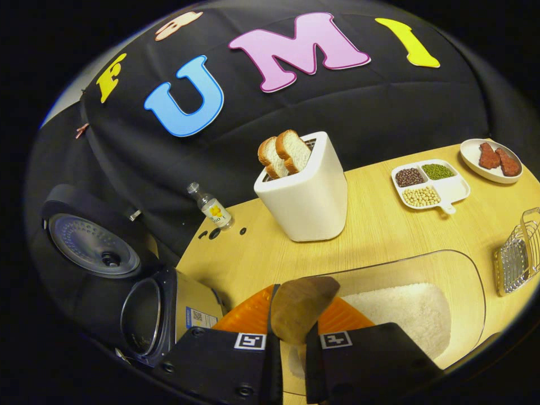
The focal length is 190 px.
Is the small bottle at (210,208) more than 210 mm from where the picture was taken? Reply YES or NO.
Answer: YES
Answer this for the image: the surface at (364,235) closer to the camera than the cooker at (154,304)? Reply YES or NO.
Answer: NO
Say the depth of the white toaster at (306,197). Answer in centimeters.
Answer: Around 26.5 cm.
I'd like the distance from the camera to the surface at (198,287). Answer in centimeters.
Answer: Approximately 25.9 cm.
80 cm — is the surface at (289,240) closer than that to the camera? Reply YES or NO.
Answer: YES
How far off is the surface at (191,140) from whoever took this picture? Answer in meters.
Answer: Looks like 0.569 m.
